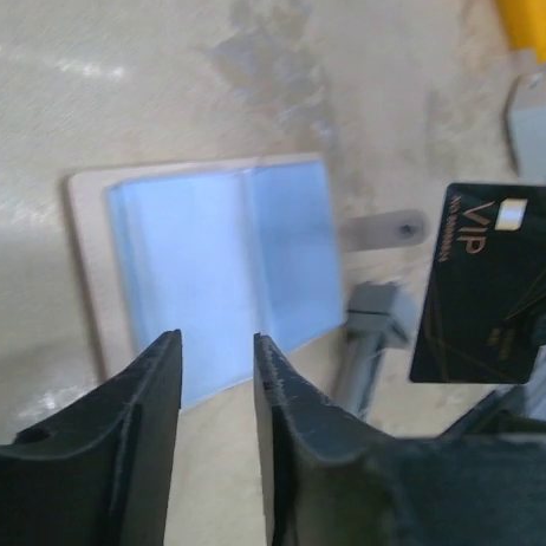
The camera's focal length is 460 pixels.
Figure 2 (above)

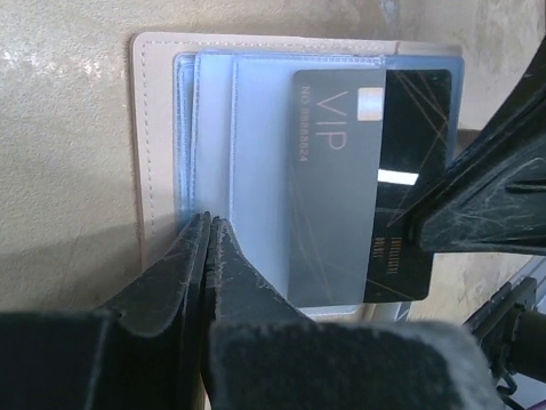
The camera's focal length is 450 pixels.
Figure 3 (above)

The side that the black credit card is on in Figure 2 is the right.
